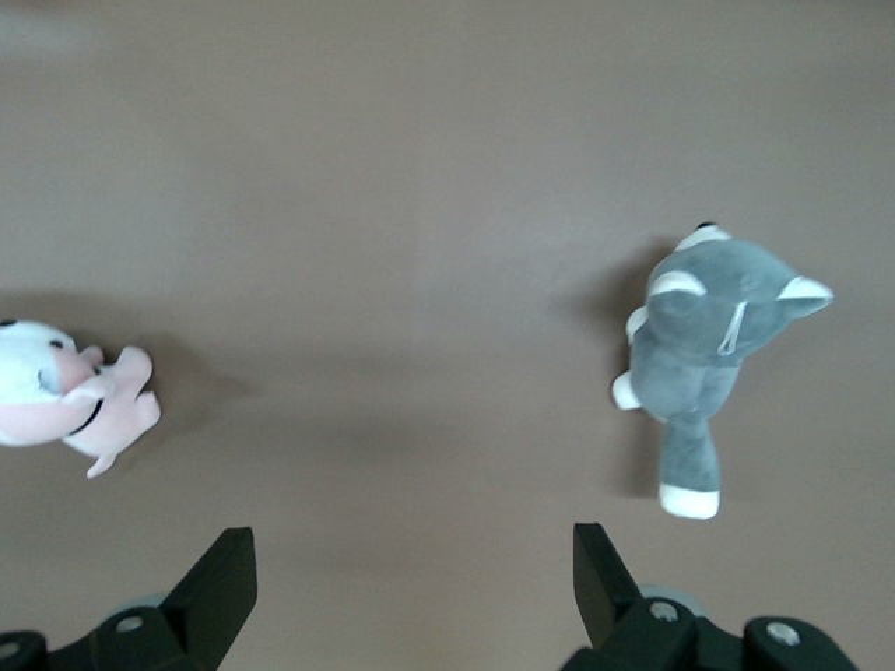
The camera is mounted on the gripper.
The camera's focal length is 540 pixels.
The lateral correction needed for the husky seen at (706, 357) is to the right.
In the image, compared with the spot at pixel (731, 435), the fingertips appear lower.
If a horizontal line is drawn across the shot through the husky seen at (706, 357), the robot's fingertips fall below it.
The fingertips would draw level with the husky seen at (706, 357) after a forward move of 0.309 m.
